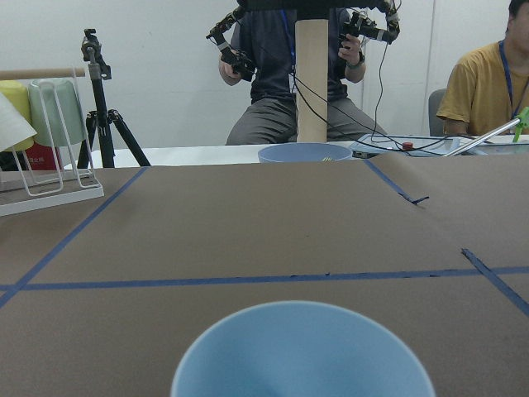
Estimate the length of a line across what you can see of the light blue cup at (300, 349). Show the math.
True size ~ 7.4 cm
Edges: (188, 349), (408, 349)
Apparent size = 408 - 188 = 220 px
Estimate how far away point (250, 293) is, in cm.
31.1
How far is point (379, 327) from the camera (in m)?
0.137
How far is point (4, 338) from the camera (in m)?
0.267
